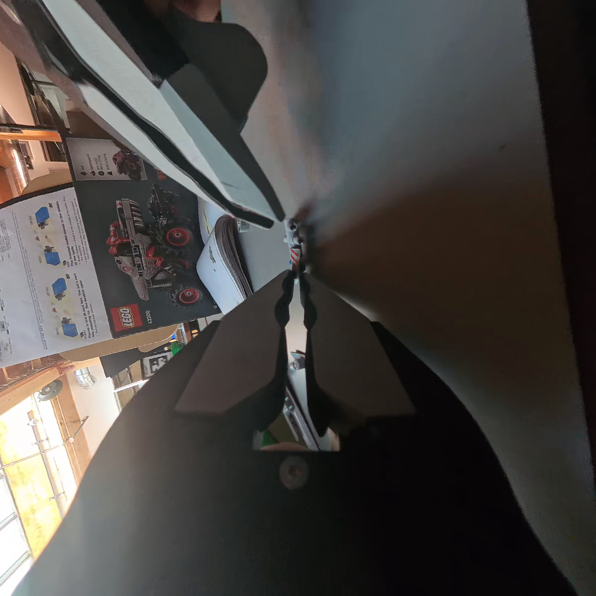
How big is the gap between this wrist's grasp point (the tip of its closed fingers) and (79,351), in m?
0.501

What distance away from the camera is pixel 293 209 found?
0.151 metres

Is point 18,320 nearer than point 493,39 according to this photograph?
No

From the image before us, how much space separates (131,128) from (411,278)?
5.51 inches

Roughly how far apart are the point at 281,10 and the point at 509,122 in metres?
0.128

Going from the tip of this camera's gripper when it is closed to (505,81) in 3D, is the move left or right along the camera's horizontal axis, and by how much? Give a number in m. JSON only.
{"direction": "right", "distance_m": 0.050}

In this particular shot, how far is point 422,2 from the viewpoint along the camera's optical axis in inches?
2.77

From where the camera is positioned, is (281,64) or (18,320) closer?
(281,64)

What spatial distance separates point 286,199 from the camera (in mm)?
156

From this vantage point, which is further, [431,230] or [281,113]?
[281,113]

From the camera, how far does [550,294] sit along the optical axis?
0.061m

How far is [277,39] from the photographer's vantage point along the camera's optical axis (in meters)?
0.128

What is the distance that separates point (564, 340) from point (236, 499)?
3.23 inches

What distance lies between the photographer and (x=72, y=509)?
0.048m

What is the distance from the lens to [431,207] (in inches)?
3.19

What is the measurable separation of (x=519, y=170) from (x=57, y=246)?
2.044 feet

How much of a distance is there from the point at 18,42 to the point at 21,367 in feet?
22.534

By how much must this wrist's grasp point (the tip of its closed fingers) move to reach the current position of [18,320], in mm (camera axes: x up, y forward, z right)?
(-56, 310, -517)

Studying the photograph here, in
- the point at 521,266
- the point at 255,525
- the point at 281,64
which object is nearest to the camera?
the point at 255,525

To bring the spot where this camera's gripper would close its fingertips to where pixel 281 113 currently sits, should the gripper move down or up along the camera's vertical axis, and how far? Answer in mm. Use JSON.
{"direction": "up", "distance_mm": 88}

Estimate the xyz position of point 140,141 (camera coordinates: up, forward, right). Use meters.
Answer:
(0.075, 0.120, -0.075)

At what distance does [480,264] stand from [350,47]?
0.093 m

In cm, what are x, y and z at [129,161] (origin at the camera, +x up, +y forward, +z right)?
(18.3, 33.6, -22.7)

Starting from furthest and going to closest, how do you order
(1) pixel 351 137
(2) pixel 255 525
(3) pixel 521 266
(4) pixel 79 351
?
1. (4) pixel 79 351
2. (1) pixel 351 137
3. (3) pixel 521 266
4. (2) pixel 255 525

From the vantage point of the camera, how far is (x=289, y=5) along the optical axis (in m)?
0.115

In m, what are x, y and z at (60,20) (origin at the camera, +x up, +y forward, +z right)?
(0.089, 0.080, -0.076)

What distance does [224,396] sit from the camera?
0.224ft
